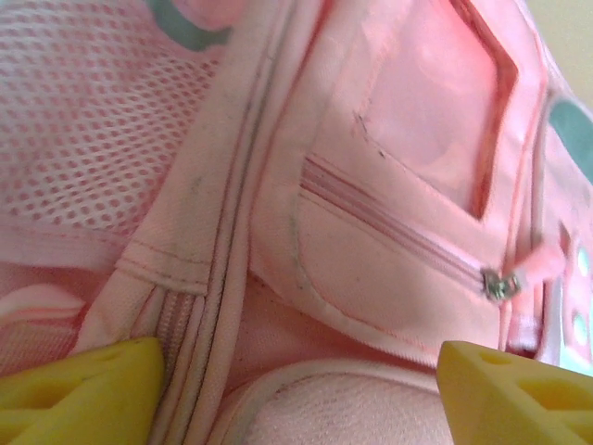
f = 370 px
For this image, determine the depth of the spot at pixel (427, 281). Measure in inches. 4.8in
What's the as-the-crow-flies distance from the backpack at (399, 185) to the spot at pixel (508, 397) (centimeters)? 7.1cm
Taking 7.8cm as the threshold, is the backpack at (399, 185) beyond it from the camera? yes
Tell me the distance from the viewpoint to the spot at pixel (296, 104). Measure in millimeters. 107mm
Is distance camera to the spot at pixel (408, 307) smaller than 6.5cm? no
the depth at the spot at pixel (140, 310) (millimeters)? 86mm
